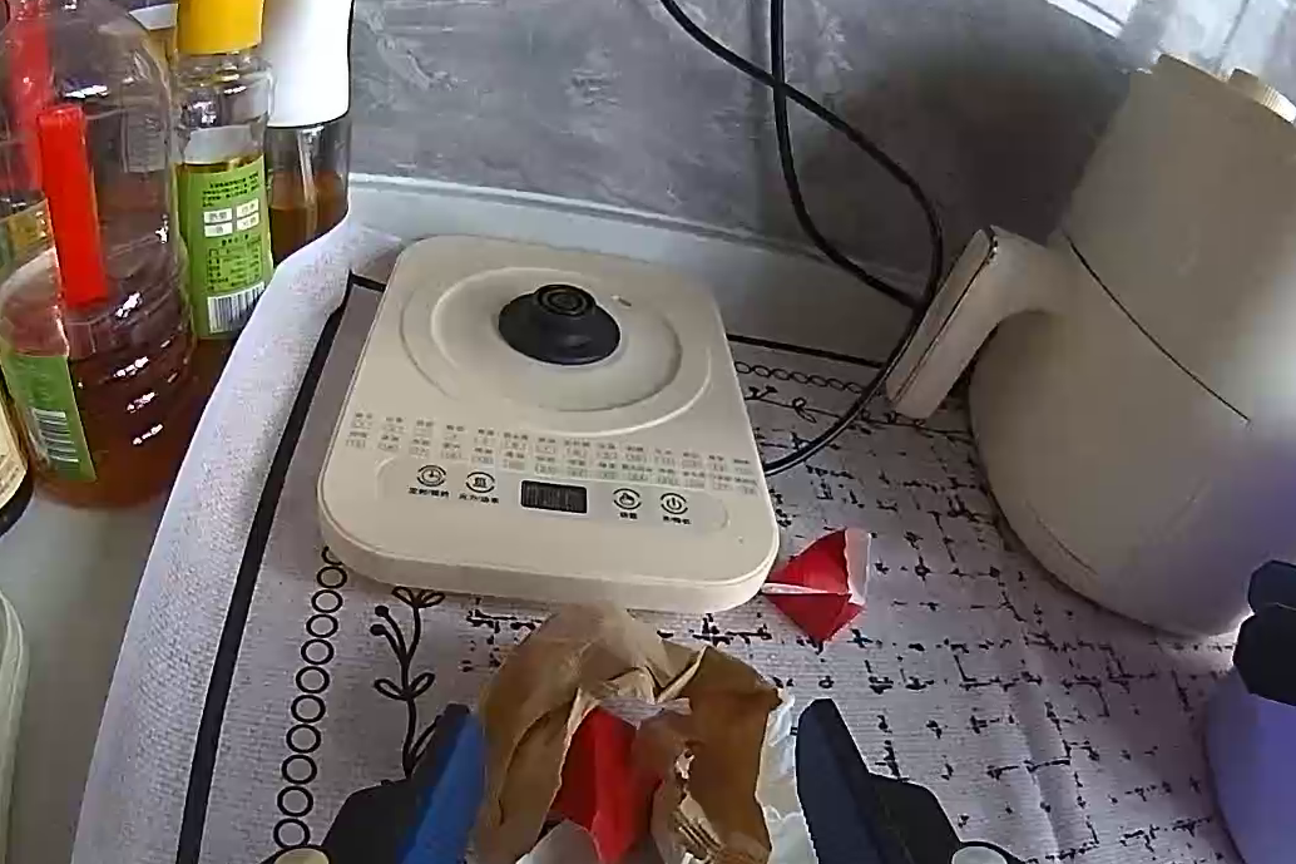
Q: To spot the white air fryer @ [1190, 381] near the end of an edge-to-edge sweep of the photo, should the sweep begin at the right or left edge?
A: left
Q: Reading the image from its top edge downward, does the white air fryer @ [1190, 381] come after the small red packet @ [821, 586]?
A: no
Q: If the small red packet @ [821, 586] is struck on the side facing toward the white air fryer @ [1190, 381], which way does it get knocked from the camera's view, right or left?
A: left
